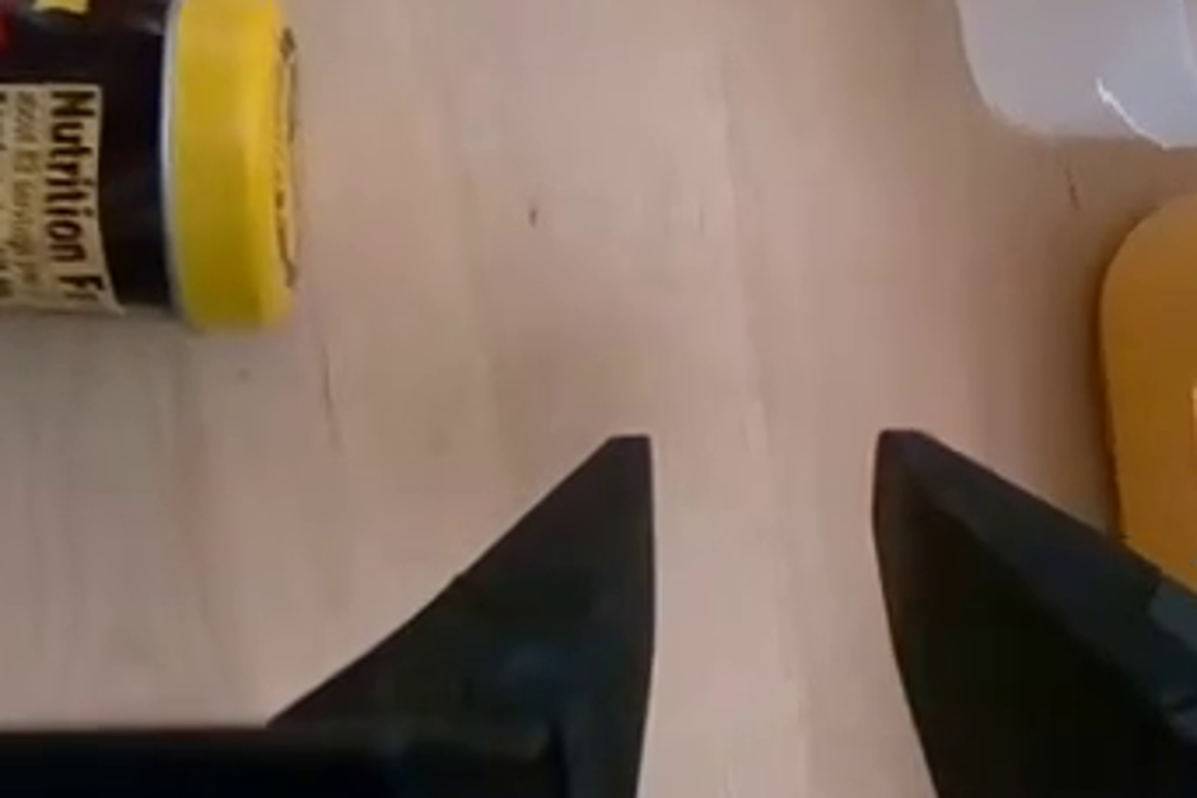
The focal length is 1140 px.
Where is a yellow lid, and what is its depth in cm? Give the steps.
Pixel: (225, 40)
Opposite edges: (169, 154), (288, 154)
Span in the image = 288 - 169 = 119 px
True span ≈ 1.5 cm
Distance = focal length * true span / span in the image = 1140 * 1.5 / 119 = 14.4 cm
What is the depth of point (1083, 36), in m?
0.219
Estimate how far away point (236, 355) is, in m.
0.185
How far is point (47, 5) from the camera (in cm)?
13.7
